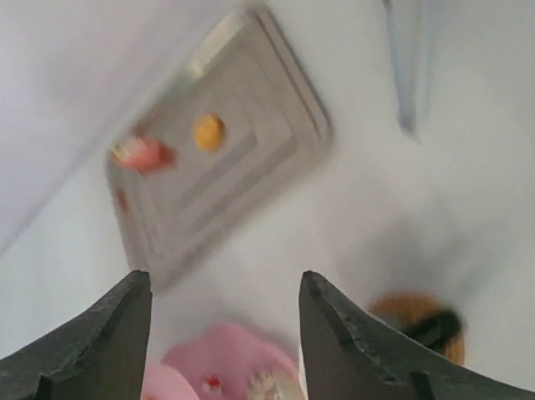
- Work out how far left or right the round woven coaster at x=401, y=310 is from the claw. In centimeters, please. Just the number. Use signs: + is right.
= +15.4
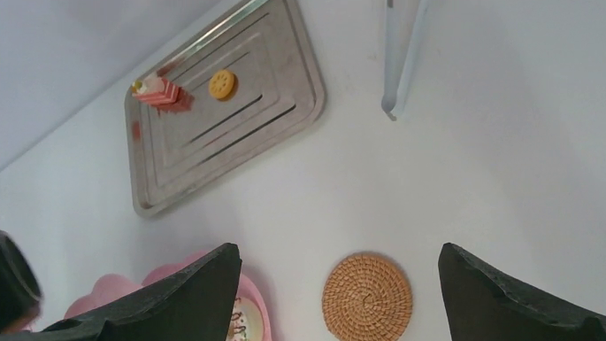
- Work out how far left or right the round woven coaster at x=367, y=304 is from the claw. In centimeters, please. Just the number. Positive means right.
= +2.6
